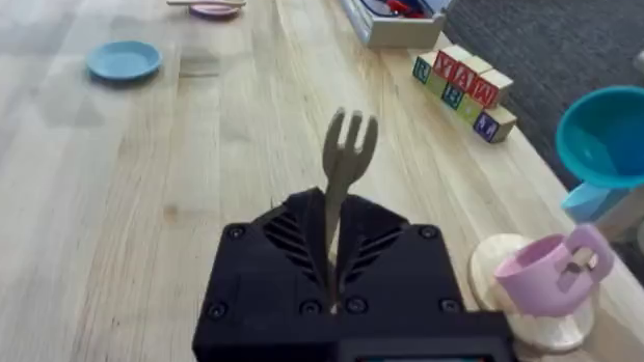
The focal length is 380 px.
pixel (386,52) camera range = 21.9 in
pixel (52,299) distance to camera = 10.4 in
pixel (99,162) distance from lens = 13.7 in
